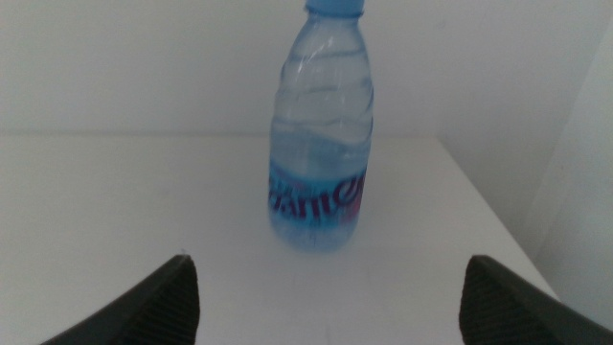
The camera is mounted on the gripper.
Question: How far from the camera would you say the spot at pixel (307,299) is? Roughly is fine.
Answer: 26 cm.

Question: Say how much deeper the spot at pixel (329,313) sits than the spot at pixel (147,315). Roughly is fine.
Answer: 17 cm.

Question: how much deeper in the frame is the spot at pixel (591,63) than the spot at pixel (398,275)
Roughly is fine.
Answer: 15 cm.

Question: What's the z-distance of the spot at pixel (224,326) from the camera? Roughly is fine.
Answer: 24 cm.

Question: Between the spot at pixel (307,299) and the spot at pixel (224,326), what's the distance? Roughly is fine.
Answer: 5 cm.

Question: Give the depth of the spot at pixel (229,16) relative to the camera. Roughly is fine.
Answer: 37 cm.

